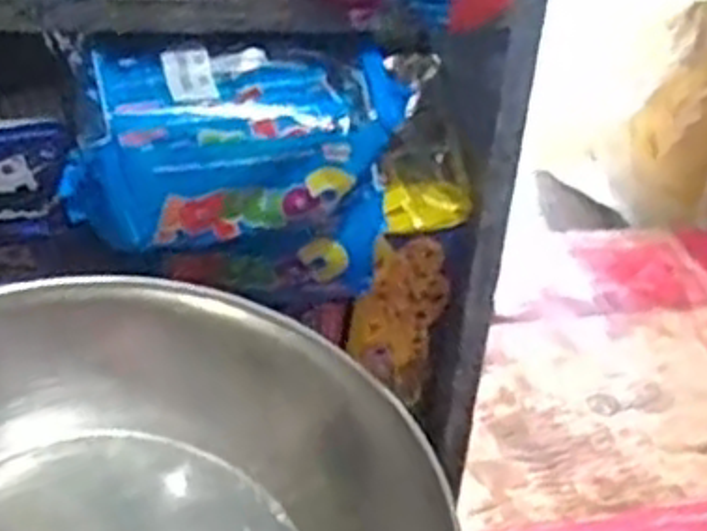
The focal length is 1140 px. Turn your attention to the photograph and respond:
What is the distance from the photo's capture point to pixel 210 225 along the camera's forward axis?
0.504 metres

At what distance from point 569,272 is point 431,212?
34.11 inches

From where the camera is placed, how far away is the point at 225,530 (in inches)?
18.93

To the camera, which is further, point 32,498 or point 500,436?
point 500,436

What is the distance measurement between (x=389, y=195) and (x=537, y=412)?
2.065 feet

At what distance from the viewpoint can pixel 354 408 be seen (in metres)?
0.451

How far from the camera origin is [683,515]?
1056mm

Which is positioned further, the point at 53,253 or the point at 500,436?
the point at 500,436

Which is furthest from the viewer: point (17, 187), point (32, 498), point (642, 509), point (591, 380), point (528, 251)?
point (528, 251)

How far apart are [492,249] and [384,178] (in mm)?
71

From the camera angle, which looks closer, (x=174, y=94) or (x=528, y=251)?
(x=174, y=94)

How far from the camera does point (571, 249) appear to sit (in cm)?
143.8

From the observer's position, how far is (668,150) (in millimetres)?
1533

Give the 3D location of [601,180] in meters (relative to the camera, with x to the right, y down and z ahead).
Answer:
(0.408, -0.139, 1.936)

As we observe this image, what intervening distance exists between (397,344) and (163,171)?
22.3cm

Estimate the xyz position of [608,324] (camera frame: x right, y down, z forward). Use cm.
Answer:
(28.1, 6.6, 127.8)

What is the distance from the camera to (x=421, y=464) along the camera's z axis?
0.450 m

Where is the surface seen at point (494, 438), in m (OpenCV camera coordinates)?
(0.139, 0.171, 1.132)

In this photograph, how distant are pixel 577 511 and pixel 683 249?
1.549 feet

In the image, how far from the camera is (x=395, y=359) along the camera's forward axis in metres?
0.663

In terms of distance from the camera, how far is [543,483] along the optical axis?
42.76 inches

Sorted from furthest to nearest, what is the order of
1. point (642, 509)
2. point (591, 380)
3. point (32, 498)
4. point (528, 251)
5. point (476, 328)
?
point (528, 251), point (591, 380), point (642, 509), point (476, 328), point (32, 498)

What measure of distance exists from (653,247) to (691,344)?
220 millimetres
